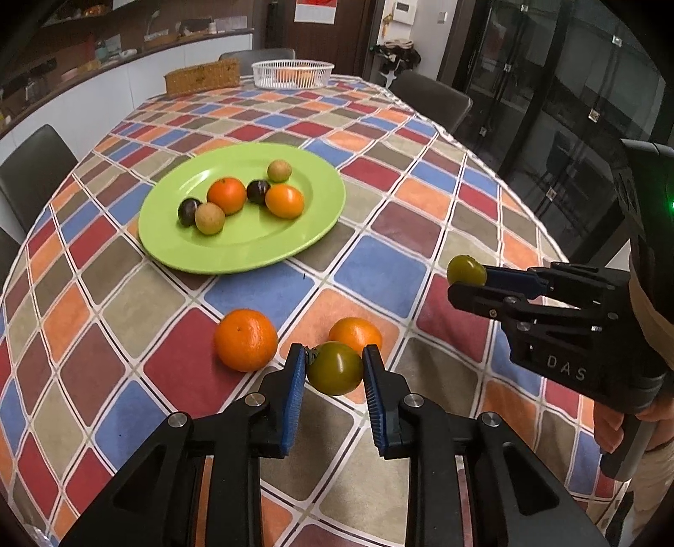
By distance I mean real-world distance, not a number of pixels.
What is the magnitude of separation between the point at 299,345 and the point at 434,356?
0.376 feet

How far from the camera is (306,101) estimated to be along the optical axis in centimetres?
53.3

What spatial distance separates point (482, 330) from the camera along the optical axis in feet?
0.659

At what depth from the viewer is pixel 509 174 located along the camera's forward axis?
1156 mm

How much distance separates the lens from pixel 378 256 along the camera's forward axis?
0.235 meters

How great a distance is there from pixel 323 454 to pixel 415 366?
0.294ft

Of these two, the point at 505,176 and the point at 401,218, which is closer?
the point at 401,218

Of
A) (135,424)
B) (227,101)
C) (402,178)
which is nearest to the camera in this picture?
(135,424)

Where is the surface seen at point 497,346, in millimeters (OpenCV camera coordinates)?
(143, 63, 192)

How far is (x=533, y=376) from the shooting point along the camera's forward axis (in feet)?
0.579

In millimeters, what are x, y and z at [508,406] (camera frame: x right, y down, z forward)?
(141, 107, 158)

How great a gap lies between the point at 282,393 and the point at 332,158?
1.080 feet

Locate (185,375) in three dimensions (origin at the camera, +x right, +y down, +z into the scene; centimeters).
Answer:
(-10.4, 6.9, 14.7)

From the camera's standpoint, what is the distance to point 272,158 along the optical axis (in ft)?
0.982

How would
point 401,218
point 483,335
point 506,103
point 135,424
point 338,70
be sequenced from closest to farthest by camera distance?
1. point 135,424
2. point 483,335
3. point 401,218
4. point 506,103
5. point 338,70

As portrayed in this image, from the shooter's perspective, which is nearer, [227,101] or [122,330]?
[122,330]

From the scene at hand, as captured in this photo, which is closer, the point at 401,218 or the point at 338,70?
the point at 401,218

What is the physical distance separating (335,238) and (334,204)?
0.034 meters

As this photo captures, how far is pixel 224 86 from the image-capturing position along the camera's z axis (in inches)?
24.80

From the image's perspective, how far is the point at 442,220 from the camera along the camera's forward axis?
0.288m

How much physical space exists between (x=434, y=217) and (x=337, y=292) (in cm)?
16.3

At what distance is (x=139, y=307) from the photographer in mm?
170

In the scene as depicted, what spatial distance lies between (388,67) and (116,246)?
7.150ft
